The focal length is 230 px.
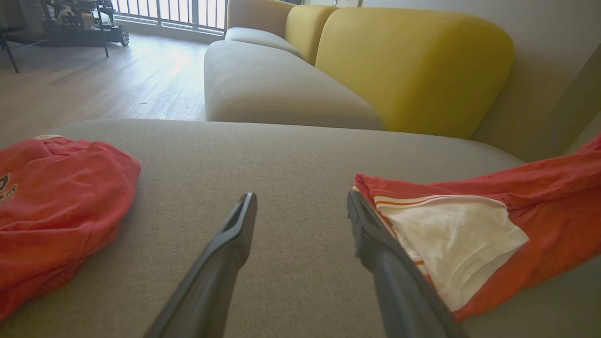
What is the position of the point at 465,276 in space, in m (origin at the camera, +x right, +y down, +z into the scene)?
(0.153, 0.091, 0.209)

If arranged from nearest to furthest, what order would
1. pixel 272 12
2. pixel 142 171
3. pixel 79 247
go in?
pixel 79 247 < pixel 142 171 < pixel 272 12

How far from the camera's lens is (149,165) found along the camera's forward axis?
0.890 ft

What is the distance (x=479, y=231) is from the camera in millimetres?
239

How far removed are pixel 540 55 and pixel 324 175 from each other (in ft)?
2.765

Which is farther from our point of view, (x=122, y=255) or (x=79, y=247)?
(x=122, y=255)

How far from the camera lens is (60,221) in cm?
14.9

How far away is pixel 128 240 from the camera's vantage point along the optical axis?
0.188m

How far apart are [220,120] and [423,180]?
1.713ft

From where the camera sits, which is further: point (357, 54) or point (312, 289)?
point (357, 54)

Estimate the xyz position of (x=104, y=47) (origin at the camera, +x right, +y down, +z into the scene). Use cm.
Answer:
(-183.7, -123.8, 204.5)

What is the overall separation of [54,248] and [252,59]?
3.409ft

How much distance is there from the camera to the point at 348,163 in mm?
353

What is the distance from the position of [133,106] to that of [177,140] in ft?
3.876

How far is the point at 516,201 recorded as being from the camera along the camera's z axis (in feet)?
0.906

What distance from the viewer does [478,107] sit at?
0.751 meters

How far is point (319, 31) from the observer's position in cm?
160.7
